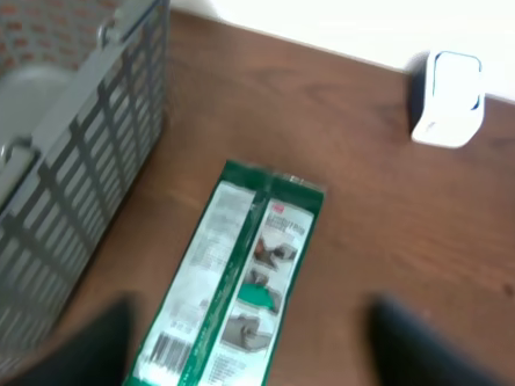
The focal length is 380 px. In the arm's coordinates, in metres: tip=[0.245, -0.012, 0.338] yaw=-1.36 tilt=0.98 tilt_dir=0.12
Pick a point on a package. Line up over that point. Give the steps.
Package: at (212, 335)
Where the gripper would land: (199, 370)
Offset right in the image ≈ 0.012 m
Offset up in the image ≈ 0.033 m
Image right, in the arm's axes = (cos(yaw), sin(yaw)) = (cos(-1.36), sin(-1.36)) = (0.209, -0.978)
Image up, in the arm's axes = (-sin(yaw), cos(yaw)) = (0.978, 0.209)
Move = offset right × image right + offset up × image up = 0.012 × (0.209, -0.978) + 0.033 × (0.978, 0.209) = (0.035, -0.005) m
Target = tip + move = (0.245, -0.012) + (0.035, -0.005) = (0.280, -0.017) m
Length of the move = √(0.035² + (-0.005)²) = 0.035 m
Lined up already (within 0.02 m)? 0.035 ≥ 0.02, so no
